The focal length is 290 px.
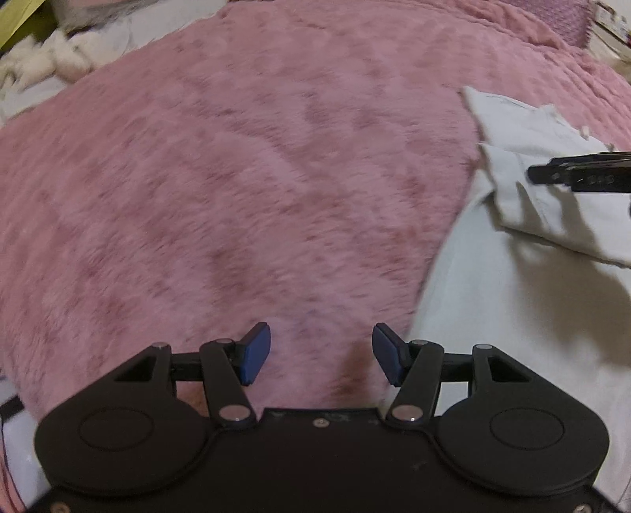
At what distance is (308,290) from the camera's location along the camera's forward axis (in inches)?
6.92

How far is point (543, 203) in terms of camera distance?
0.679 feet

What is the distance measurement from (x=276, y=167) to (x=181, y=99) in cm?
21.5

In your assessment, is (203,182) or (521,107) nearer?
(203,182)

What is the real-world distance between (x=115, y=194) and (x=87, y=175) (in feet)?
0.255

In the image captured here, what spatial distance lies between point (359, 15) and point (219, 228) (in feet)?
2.503

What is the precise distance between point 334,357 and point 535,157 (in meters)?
0.306

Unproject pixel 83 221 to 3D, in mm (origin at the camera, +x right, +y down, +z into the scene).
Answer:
(-233, -35, 213)

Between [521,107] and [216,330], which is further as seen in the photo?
[521,107]

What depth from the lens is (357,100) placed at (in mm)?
298

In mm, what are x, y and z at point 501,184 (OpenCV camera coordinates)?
(158, -63, 217)

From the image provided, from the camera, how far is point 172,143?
0.871 feet

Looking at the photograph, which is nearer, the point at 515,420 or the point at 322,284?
the point at 515,420

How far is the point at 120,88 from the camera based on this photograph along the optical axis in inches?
14.43

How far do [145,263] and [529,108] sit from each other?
1.758ft

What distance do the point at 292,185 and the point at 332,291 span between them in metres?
0.097

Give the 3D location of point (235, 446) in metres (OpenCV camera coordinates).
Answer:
(-0.018, 0.039, 0.049)

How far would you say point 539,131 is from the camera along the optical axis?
11.43 inches

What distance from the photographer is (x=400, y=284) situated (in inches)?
7.15

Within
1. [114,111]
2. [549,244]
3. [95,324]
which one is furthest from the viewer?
[114,111]

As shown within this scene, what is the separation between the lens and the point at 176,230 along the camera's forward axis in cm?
20.7

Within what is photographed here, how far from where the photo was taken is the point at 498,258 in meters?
0.190

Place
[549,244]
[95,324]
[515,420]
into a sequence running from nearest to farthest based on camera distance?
1. [515,420]
2. [95,324]
3. [549,244]
